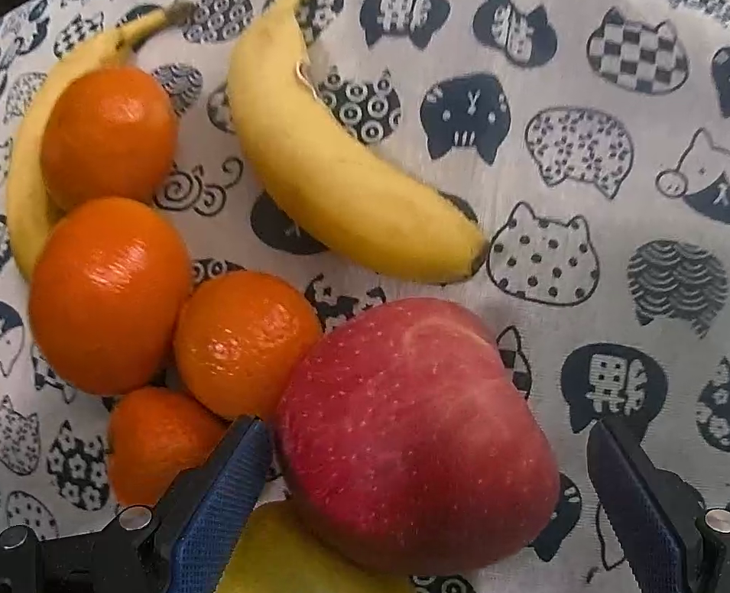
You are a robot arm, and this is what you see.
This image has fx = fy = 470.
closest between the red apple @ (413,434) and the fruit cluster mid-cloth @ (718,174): red apple
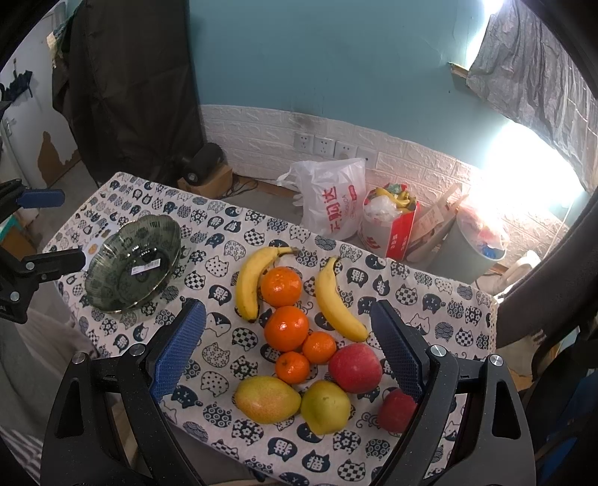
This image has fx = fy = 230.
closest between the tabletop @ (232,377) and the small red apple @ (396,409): small red apple
